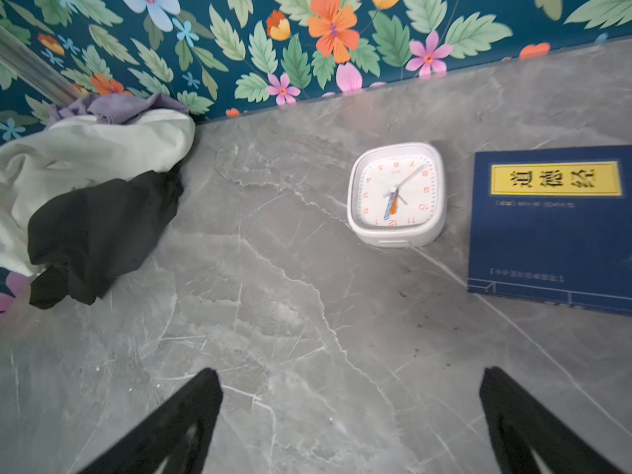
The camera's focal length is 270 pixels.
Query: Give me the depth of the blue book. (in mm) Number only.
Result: 176
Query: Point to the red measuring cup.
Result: Not in frame
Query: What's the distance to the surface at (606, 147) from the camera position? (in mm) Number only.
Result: 190
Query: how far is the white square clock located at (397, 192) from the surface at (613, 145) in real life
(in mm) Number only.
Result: 179
